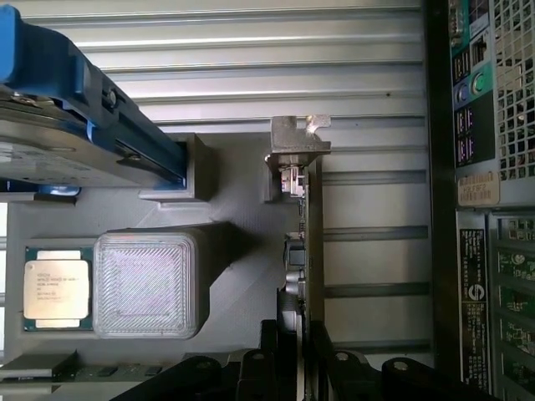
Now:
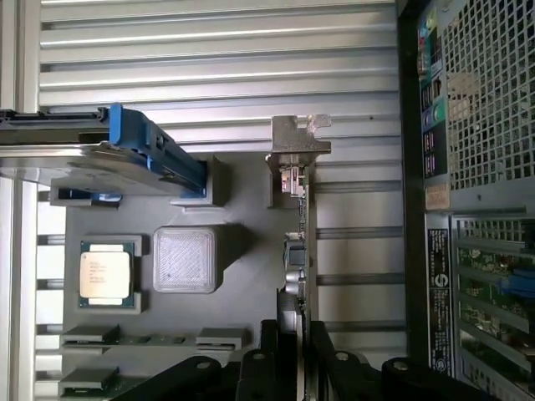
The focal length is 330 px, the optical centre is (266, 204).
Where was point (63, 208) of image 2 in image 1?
[5, 204]
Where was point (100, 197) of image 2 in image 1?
[53, 190]
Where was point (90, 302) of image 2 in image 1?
[38, 325]
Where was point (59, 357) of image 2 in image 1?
[0, 396]
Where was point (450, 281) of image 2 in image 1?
[486, 293]
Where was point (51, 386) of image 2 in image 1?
out of view
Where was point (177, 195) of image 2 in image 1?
[150, 187]
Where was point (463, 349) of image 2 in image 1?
[505, 377]
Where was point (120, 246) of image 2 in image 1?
[77, 253]
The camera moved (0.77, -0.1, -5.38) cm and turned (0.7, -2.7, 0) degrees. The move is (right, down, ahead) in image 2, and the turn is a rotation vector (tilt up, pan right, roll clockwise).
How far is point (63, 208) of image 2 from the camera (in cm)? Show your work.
Match in image 1: (5, 204)
Lens distortion: small
Without the rotation = (5, 204) rotated by (-0.7, 2.7, 0) degrees = (29, 208)
Shift in x = 29 - 63 = -34 px
Pixels from centre = 29 - 266 = -237 px
Depth = (focal length * move right - pixels from centre * move ahead) / shift = (330 * 0.77 - (-237) * (-5.38)) / (-34) = (254.1 - 1275.06) / (-34) = -1020.96 / (-34) = 30.0 cm
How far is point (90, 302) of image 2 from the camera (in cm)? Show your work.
Match in image 1: (38, 325)
Lens distortion: small
Without the rotation = (38, 325) rotated by (-0.7, 2.7, 0) degrees = (59, 326)
Shift in x = 59 - 90 = -31 px
Pixels from centre = 59 - 266 = -207 px
Depth = (focal length * move right - pixels from centre * move ahead) / shift = (330 * 0.77 - (-207) * (-5.38)) / (-31) = (254.1 - 1113.66) / (-31) = -859.56 / (-31) = 27.7 cm
